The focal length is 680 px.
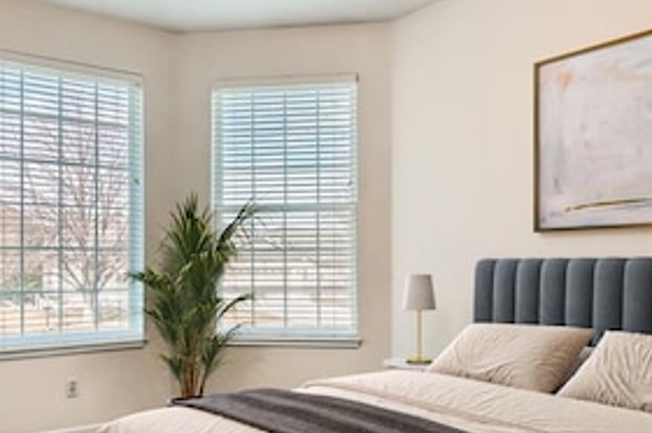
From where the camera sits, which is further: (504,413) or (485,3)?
(485,3)

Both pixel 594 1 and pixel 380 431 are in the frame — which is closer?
pixel 380 431

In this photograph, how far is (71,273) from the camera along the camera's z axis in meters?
4.34

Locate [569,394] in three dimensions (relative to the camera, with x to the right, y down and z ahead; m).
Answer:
(0.99, 0.74, 2.79)

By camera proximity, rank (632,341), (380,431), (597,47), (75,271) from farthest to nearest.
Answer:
(75,271) > (597,47) > (632,341) > (380,431)

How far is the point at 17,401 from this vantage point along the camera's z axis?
406 cm

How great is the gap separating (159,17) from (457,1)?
1.94 meters

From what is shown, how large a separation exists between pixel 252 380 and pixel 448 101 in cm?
228

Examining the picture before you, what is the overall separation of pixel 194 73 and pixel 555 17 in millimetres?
2435

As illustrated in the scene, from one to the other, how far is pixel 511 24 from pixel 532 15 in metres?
0.14

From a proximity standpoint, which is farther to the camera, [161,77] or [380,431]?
[161,77]

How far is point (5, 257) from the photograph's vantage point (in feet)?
13.4

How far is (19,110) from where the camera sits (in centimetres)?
420

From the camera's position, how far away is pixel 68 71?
4400mm

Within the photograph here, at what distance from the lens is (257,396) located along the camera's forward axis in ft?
8.69

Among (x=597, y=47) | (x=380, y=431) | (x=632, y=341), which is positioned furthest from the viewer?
(x=597, y=47)

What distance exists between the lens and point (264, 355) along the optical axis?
4642mm

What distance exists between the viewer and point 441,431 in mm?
2141

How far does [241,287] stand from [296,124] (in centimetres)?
121

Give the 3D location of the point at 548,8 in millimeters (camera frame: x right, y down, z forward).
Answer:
(1183, -1107, 3805)

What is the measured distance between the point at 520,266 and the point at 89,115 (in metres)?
2.90

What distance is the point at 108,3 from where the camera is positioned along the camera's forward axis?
14.2 ft

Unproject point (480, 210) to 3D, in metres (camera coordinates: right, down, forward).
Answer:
(0.91, -0.02, 4.11)
